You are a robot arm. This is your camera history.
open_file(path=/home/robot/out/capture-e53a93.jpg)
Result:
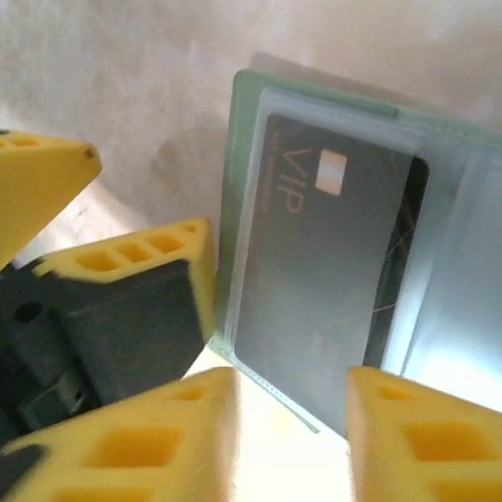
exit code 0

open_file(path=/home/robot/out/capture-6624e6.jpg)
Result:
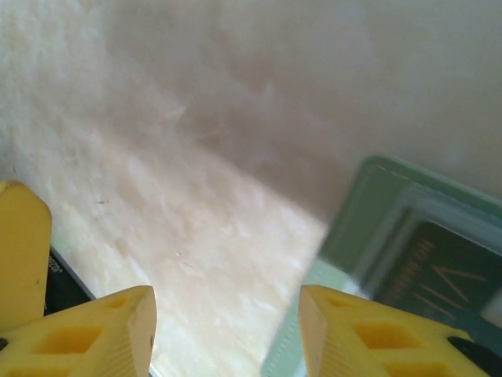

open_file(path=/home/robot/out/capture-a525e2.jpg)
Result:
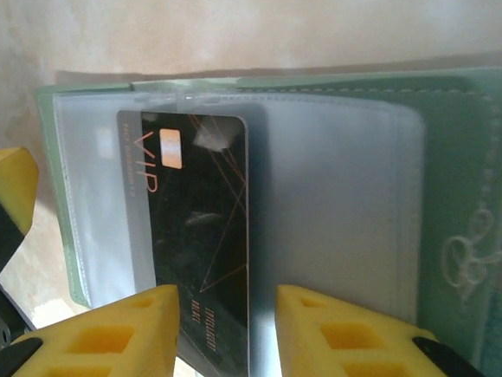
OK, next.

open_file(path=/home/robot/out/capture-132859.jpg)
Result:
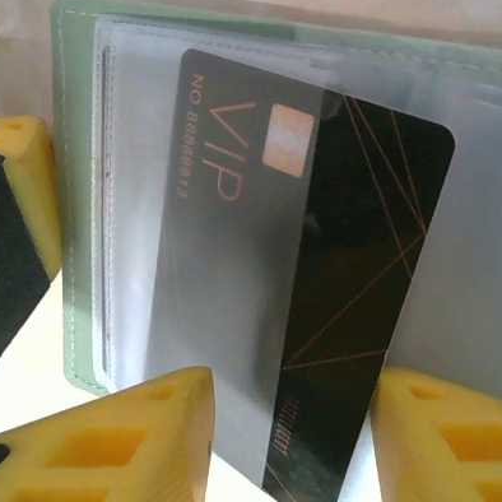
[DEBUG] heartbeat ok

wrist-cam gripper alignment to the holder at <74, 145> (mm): left 52, then up 32
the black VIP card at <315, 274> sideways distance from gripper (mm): right 4
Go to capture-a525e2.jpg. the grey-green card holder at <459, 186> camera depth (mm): 65
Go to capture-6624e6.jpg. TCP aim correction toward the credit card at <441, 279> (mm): right 54, then up 11
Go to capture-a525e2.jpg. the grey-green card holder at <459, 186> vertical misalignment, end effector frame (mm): up 41
